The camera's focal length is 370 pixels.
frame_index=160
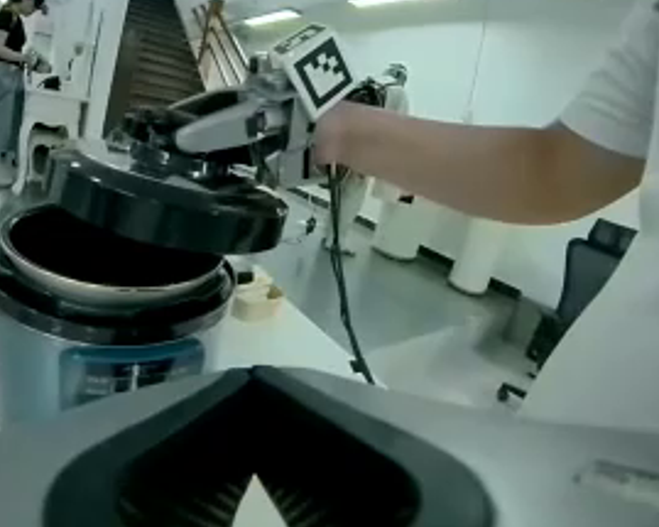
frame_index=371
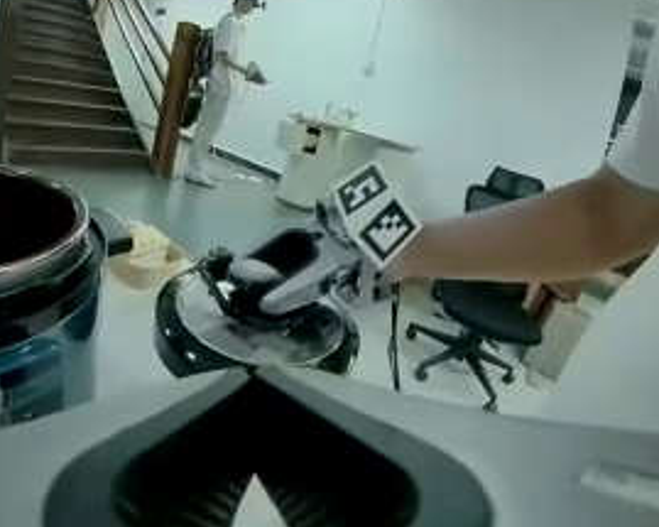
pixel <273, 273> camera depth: 406 millimeters
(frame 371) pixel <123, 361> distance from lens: 414 millimeters
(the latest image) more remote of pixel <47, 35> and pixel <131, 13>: Pixel <131, 13>
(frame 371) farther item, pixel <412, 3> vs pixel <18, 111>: Pixel <412, 3>
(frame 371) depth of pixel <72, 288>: 202 millimeters
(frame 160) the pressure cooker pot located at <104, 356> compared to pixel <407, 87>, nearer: The pressure cooker pot located at <104, 356>
